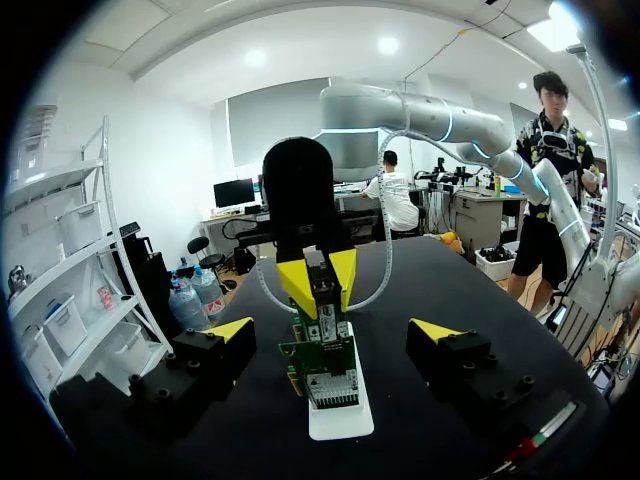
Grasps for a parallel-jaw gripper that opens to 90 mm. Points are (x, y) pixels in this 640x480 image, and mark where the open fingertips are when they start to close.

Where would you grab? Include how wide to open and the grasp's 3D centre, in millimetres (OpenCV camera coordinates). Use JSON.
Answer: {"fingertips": [[275, 355], [364, 355]], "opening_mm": 82, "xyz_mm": [-11, 99, 166]}

